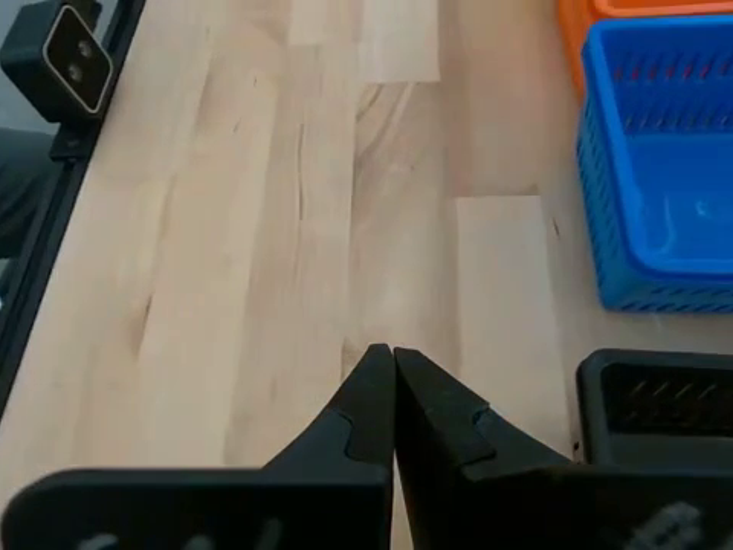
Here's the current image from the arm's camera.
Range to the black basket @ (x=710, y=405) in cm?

Around 17.8 cm.

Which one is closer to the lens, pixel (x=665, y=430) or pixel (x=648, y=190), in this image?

Pixel (x=665, y=430).

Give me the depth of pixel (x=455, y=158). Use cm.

Around 25.4 cm.

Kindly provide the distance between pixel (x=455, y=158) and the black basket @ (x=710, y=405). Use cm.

Around 15.1 cm.

